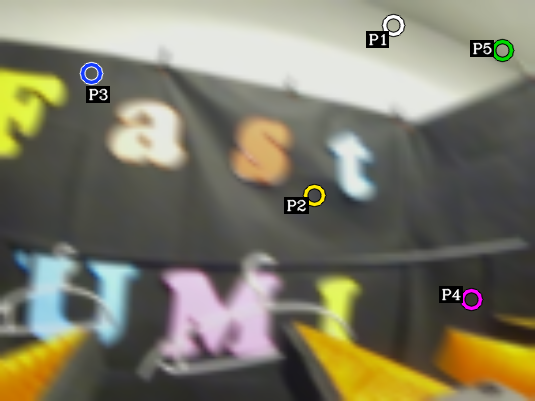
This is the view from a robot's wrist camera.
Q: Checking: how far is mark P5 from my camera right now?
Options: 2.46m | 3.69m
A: 2.46m
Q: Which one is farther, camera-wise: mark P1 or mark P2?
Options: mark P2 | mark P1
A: mark P1
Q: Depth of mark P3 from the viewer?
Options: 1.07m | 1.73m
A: 1.07m
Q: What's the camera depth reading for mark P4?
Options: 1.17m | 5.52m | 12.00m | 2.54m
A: 1.17m
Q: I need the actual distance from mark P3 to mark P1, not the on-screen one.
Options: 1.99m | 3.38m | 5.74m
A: 1.99m
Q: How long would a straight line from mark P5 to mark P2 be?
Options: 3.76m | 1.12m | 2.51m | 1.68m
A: 2.51m
